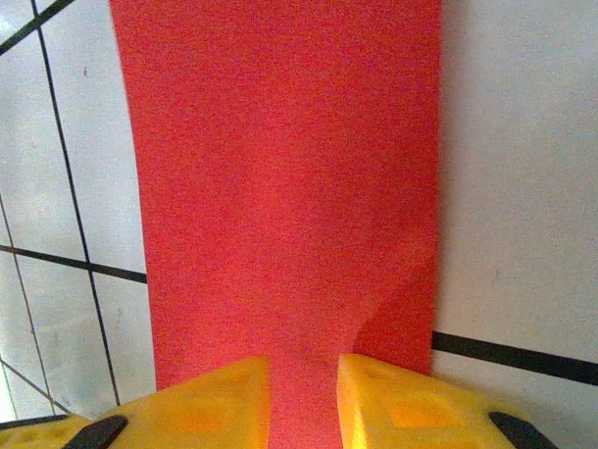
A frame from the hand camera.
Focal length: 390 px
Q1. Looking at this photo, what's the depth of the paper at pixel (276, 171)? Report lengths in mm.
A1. 91 millimeters

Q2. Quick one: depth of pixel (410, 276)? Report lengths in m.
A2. 0.076 meters

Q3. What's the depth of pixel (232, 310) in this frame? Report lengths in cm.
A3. 11.1 centimeters

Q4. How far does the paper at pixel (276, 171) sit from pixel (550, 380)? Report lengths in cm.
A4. 6.7 centimeters

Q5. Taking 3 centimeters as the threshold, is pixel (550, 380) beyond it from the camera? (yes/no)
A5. Yes

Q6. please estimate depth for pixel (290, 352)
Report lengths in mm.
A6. 100 millimeters

